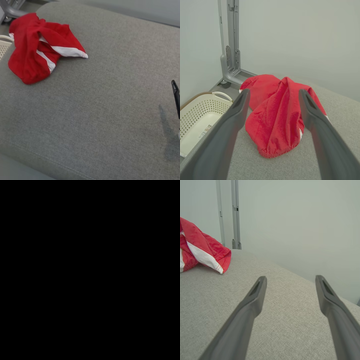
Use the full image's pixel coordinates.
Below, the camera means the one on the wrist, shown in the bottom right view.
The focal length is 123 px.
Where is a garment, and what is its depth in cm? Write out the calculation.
Location: (184, 247)
Opposite edges: (185, 219), (186, 270)
Size in pixels = √((186 − 185)² + (270 − 219)²) = 51 px
Actual size ≈ 12.8 cm
Distance from the camera = focal length × actual size / size in pixels = 123 × 12.8 / 51 = 30.9 cm
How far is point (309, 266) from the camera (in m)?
0.688
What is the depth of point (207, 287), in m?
0.282
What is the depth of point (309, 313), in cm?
24.5
